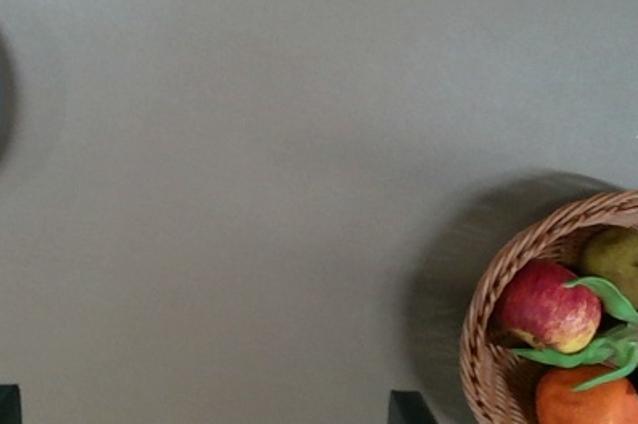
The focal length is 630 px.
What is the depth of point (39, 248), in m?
0.518
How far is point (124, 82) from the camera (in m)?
0.491
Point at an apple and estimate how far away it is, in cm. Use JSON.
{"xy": [540, 312], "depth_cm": 45.1}
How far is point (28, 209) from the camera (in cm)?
51.1
